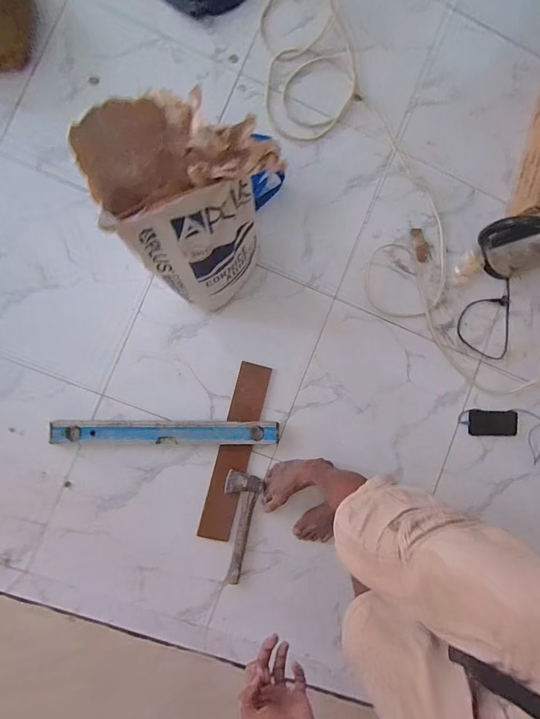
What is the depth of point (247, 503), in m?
0.990
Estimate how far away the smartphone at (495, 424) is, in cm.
111.7
